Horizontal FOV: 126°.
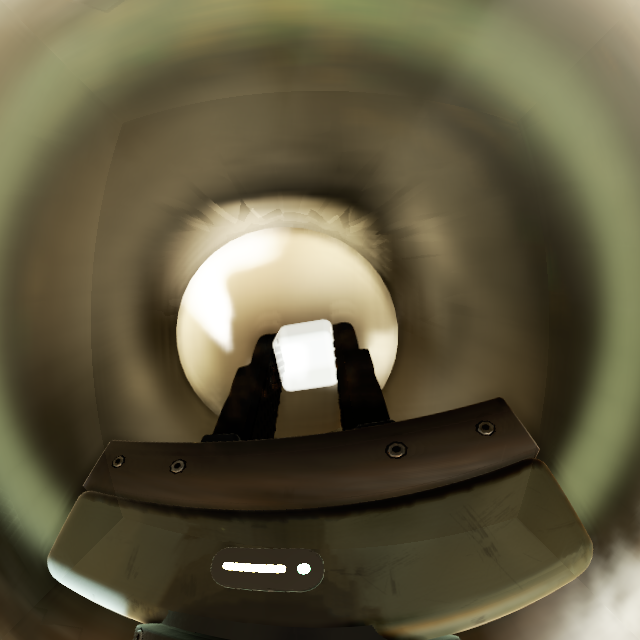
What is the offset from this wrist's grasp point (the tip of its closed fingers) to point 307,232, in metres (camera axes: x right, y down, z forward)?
(-0.001, -0.063, 0.009)

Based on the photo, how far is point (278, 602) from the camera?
2.9 cm

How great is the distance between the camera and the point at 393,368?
0.184 meters

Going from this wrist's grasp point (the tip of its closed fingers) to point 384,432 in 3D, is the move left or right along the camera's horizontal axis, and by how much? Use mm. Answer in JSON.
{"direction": "right", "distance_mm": 21}

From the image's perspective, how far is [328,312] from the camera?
173 millimetres

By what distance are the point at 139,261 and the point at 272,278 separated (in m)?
0.081

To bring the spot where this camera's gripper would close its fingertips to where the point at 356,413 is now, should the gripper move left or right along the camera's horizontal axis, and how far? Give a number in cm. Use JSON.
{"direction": "right", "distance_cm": 1.7}

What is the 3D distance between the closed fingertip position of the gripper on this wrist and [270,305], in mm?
36

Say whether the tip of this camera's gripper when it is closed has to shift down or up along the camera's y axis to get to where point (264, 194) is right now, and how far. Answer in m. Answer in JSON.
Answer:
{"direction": "up", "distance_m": 0.059}

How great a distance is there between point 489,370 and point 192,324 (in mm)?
160

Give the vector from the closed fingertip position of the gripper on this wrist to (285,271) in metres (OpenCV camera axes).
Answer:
(-0.013, -0.041, 0.013)

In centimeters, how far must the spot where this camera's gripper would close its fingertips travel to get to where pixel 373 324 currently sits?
4.8

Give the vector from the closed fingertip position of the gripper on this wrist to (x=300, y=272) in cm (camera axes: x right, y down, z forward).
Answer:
(-0.5, -4.0, 1.4)

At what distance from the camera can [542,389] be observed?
0.072 metres

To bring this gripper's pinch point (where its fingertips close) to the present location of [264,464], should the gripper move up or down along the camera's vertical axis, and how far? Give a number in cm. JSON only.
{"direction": "down", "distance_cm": 1.8}

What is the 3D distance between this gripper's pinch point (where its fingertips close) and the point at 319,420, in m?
0.067

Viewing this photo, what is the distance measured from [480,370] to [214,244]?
0.142 metres

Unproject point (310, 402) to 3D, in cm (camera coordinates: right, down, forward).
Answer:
(-0.6, 5.4, 18.6)

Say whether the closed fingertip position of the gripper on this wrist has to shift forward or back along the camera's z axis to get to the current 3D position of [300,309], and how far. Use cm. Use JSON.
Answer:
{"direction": "forward", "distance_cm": 1.9}

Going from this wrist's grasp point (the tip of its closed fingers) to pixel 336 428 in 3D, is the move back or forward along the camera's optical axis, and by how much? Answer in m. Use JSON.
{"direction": "forward", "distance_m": 0.041}
